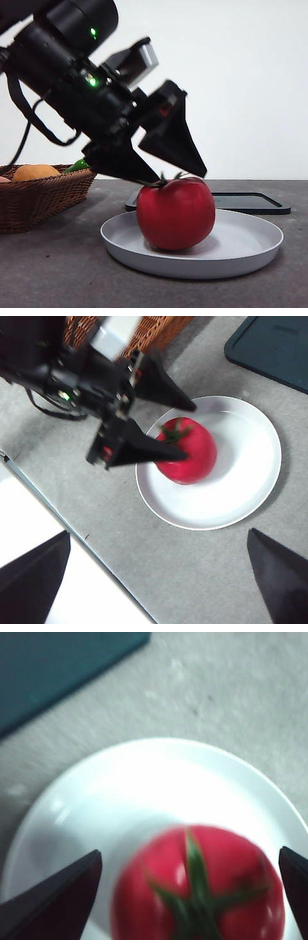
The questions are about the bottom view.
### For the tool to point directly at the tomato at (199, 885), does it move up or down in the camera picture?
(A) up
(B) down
(B)

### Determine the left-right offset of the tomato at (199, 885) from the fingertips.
Right by 0.002 m.

